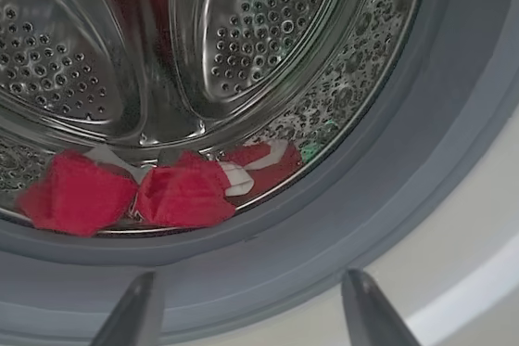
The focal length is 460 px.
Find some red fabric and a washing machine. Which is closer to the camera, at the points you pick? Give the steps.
Red fabric: at (78, 201), depth ~ 23.9 cm
Washing machine: at (506, 44), depth ~ 16.0 cm
Compare the depths: 16.0 < 23.9
Answer: washing machine
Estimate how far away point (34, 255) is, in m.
0.225
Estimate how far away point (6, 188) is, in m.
0.240
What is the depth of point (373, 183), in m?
0.207
